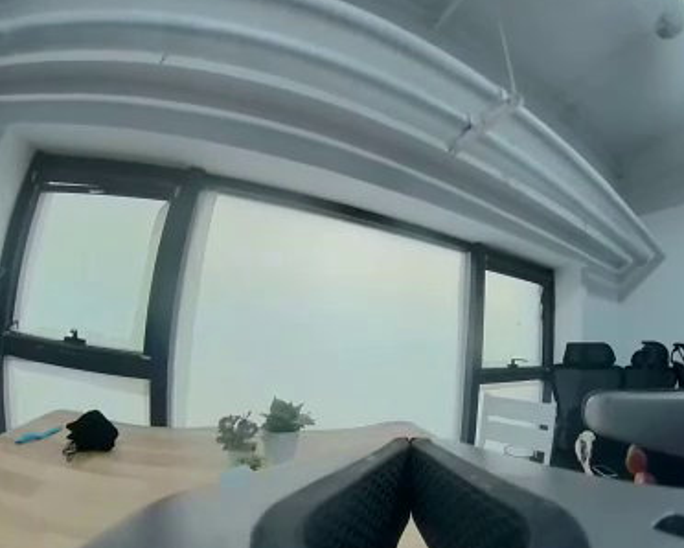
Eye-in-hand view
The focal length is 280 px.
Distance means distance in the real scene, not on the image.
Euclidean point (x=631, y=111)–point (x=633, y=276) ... 1.61 m
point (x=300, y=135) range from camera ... 1.19 m
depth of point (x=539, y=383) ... 1.73 m
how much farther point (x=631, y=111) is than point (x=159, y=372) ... 0.39 m
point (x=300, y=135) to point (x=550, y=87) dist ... 2.12 m
